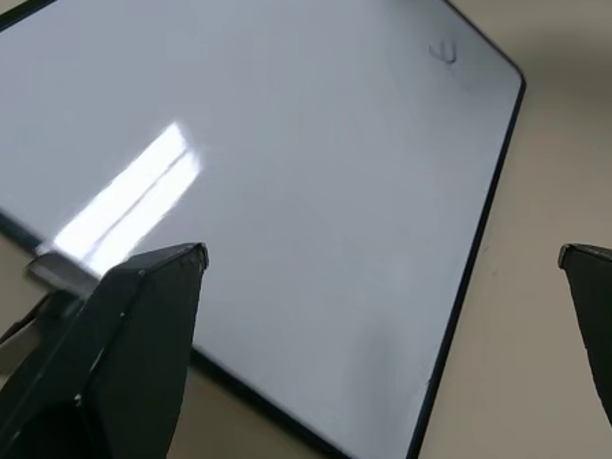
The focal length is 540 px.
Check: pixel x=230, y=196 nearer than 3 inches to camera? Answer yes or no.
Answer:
No.
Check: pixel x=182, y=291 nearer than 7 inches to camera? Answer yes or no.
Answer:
Yes.
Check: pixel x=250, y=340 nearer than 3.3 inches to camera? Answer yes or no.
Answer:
No.
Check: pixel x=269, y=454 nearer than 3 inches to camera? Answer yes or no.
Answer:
No.
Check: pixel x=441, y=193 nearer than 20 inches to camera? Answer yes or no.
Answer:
Yes.
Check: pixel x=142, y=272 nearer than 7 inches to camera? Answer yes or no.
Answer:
Yes.
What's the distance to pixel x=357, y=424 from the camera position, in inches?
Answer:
7.0 inches.
